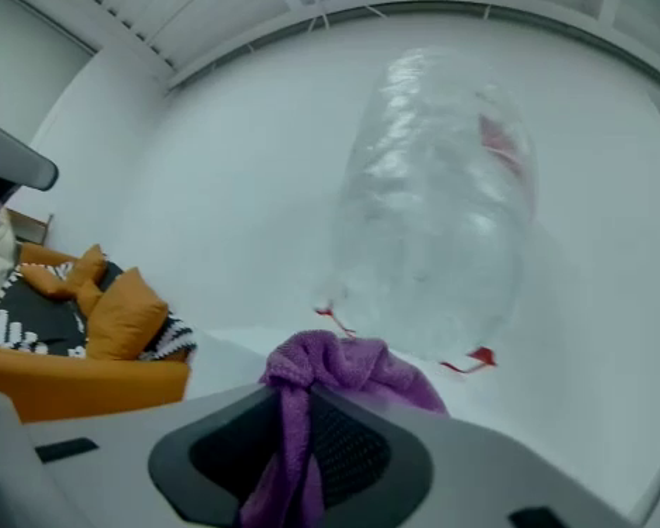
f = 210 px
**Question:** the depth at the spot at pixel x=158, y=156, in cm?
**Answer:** 123.3 cm

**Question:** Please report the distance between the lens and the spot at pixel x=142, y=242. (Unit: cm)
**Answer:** 97.4 cm

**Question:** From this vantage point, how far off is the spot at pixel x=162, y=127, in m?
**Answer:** 1.420 m

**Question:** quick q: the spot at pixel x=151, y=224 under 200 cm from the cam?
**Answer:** Yep

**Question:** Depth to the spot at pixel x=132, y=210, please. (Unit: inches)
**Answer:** 45.7 in

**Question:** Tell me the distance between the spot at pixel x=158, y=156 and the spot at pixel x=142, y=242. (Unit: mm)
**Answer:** 777 mm

